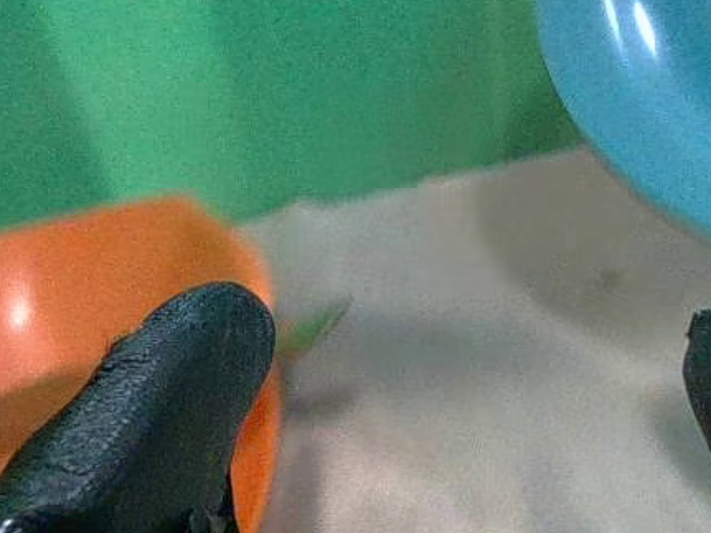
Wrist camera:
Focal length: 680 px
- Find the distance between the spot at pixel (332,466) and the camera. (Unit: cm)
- Roughly 24.8 cm.
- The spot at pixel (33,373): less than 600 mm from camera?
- Yes.
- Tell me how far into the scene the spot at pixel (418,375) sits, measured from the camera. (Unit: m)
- The depth is 0.281 m.
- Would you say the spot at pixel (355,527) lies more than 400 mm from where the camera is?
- No.
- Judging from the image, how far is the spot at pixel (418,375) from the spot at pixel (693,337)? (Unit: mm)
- I'd say 191 mm.
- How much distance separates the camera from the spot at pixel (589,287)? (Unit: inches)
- Estimated at 12.2 in.
